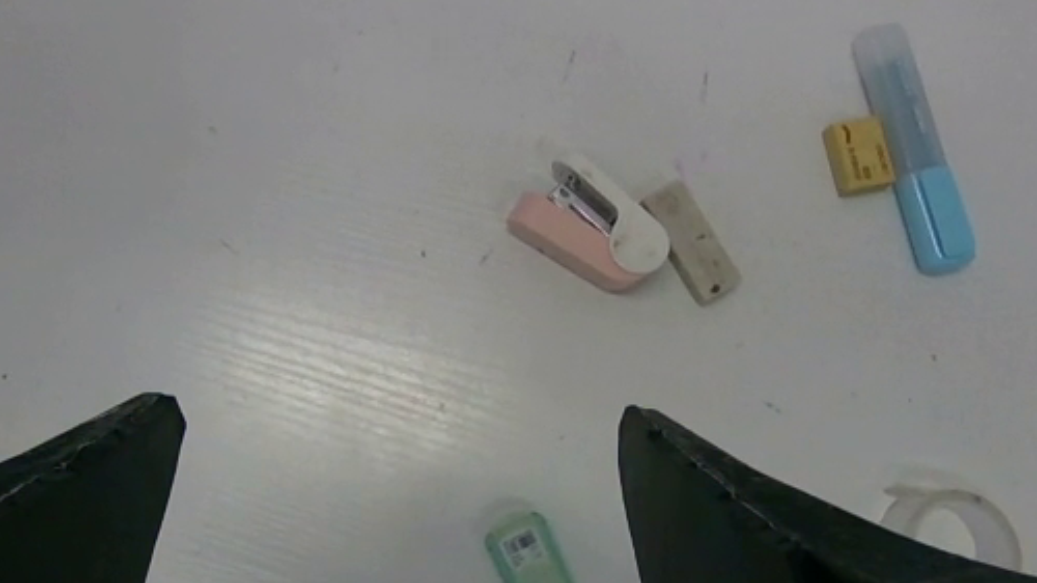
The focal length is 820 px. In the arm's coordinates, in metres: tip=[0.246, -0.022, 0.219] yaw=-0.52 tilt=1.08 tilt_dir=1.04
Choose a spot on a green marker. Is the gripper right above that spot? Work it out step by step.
Green marker: pixel (521, 544)
Going straight down, the gripper lands at: (402, 463)
Error right in the image ≈ 0.050 m
Error up in the image ≈ -0.033 m
Image right, in the arm's axes = (cos(yaw), sin(yaw)) = (cos(-0.52), sin(-0.52)) = (0.868, -0.497)
Image up, in the arm's axes = (-sin(yaw), cos(yaw)) = (0.497, 0.868)
Move = error right × image right + error up × image up = 0.050 × (0.868, -0.497) + (-0.033) × (0.497, 0.868) = (0.027, -0.053) m
New position = tip + move = (0.246, -0.022) + (0.027, -0.053) = (0.273, -0.075) m
Length of the move = √(0.027² + (-0.053)²) = 0.059 m
Lined up (within 0.02 m)? 0.059 ≥ 0.02, so no
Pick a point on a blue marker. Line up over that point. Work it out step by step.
Blue marker: pixel (928, 191)
Going straight down, the gripper lands at: (402, 463)
Error right in the image ≈ 0.231 m
Error up in the image ≈ 0.121 m
Image right, in the arm's axes = (cos(yaw), sin(yaw)) = (cos(-0.52), sin(-0.52)) = (0.868, -0.497)
Image up, in the arm's axes = (-sin(yaw), cos(yaw)) = (0.497, 0.868)
Move = error right × image right + error up × image up = 0.231 × (0.868, -0.497) + 0.121 × (0.497, 0.868) = (0.261, -0.010) m
New position = tip + move = (0.246, -0.022) + (0.261, -0.010) = (0.507, -0.032) m
Length of the move = √(0.261² + (-0.010)²) = 0.261 m
Already lined up (within 0.02 m)? 0.261 ≥ 0.02, so no
